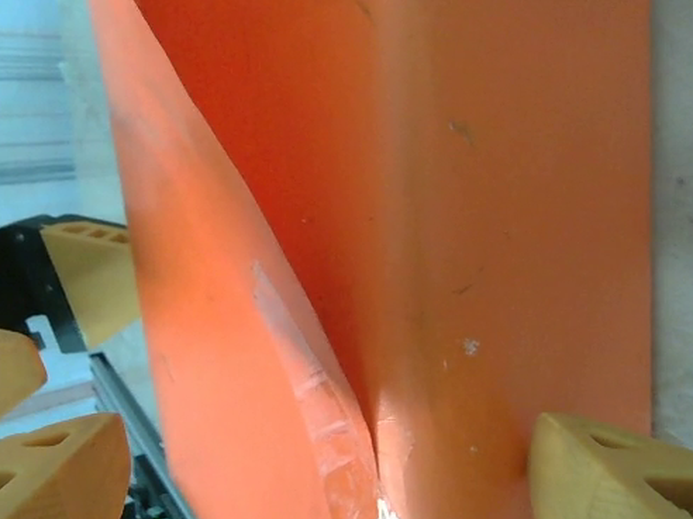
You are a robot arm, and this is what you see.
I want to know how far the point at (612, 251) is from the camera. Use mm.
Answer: 111 mm
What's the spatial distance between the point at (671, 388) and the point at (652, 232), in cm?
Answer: 3.6 cm
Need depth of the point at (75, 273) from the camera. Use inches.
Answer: 9.2 in
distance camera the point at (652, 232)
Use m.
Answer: 0.124 m
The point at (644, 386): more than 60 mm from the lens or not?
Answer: yes
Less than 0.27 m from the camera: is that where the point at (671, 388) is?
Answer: yes
